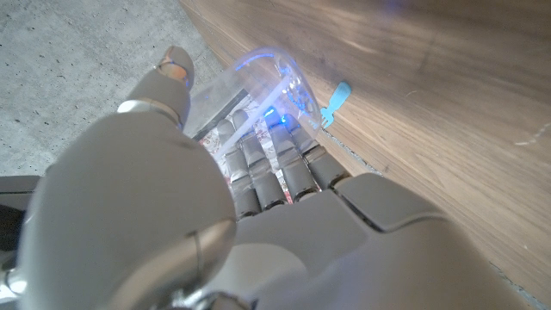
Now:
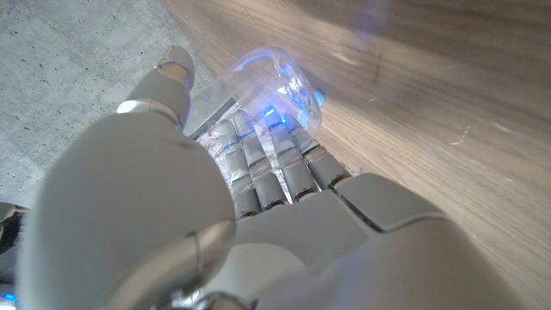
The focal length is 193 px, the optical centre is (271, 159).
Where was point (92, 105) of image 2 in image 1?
[107, 100]
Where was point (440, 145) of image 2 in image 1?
[499, 145]
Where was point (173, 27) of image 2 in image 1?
[184, 20]
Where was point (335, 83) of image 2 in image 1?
[367, 73]
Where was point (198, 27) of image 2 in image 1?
[210, 18]
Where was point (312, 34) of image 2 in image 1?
[345, 19]
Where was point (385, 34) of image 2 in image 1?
[444, 12]
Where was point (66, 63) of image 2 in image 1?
[81, 58]
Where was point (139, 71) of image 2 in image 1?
[151, 66]
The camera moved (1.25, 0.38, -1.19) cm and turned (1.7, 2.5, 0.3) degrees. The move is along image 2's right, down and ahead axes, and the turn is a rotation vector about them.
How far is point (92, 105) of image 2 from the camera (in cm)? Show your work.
In image 1: (107, 100)
Lens distortion: small
Corrected for the turn = (107, 100) rotated by (-1.7, -2.5, -0.3) degrees = (93, 105)
Shift in x = 93 - 92 = 1 px, too small to triangulate
Estimated depth ≈ 66.8 cm
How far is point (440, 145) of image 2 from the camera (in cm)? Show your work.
In image 1: (499, 145)
Lens distortion: small
Corrected for the turn = (499, 145) rotated by (-1.7, -2.5, -0.3) degrees = (479, 150)
Shift in x = 479 - 440 = 39 px
Pixels from centre = 479 - 271 = 208 px
Depth = (focal length × move right - pixels from centre × move ahead) / shift = (193 × 1.25 - 208 × (-1.19)) / 39 = (241.25 - (-247.52)) / 39 = 488.77 / 39 = 12.5 cm
